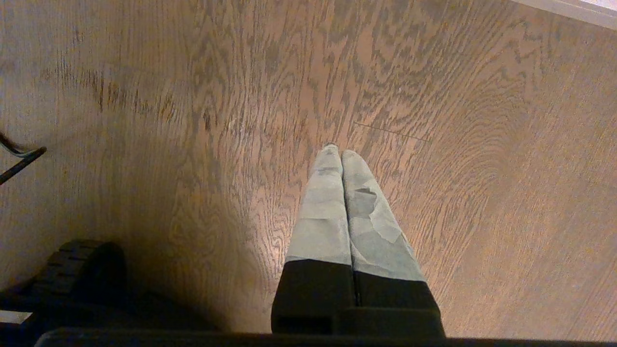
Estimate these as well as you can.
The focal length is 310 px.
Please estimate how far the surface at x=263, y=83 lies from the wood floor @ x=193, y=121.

132 mm.

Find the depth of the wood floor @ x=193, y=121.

504 mm.

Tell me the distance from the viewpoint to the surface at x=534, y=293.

612 mm.

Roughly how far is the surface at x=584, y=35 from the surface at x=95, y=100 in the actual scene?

771 mm.

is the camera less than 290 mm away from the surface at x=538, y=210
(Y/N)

N.

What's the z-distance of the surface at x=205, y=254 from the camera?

580 mm.

